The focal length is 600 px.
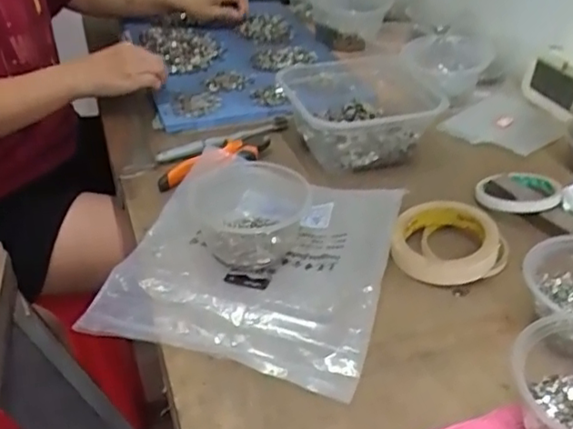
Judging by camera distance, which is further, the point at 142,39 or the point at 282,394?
the point at 142,39

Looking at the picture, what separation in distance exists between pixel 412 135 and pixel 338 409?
14.38 inches

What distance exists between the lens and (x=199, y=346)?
48.8 cm

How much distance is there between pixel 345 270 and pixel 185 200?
17.8 centimetres

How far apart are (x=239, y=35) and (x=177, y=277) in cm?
58.0

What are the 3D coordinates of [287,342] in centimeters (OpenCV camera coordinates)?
(0.1, 10.4, 49.3)

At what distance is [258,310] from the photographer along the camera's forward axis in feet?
1.706

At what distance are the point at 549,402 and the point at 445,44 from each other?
1.969 feet

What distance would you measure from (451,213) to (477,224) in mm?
29

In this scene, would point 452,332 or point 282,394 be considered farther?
point 452,332

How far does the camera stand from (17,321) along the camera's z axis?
0.669 m

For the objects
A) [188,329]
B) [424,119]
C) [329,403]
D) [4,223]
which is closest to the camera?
[329,403]

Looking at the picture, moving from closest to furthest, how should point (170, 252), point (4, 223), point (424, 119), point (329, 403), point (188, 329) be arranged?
point (329, 403) → point (188, 329) → point (170, 252) → point (424, 119) → point (4, 223)

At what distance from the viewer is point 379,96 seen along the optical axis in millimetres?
822

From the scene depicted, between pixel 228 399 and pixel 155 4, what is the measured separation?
77.9cm

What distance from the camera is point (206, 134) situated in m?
0.755

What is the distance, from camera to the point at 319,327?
0.506 m

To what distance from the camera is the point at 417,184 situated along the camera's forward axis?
2.352 ft

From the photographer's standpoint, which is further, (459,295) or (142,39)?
(142,39)

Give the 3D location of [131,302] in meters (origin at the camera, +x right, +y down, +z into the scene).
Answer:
(-0.136, 0.077, 0.530)

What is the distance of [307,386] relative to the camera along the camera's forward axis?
455mm

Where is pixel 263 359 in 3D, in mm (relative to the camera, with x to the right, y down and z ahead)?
(-18, 114, 474)

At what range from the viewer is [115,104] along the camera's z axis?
2.633ft
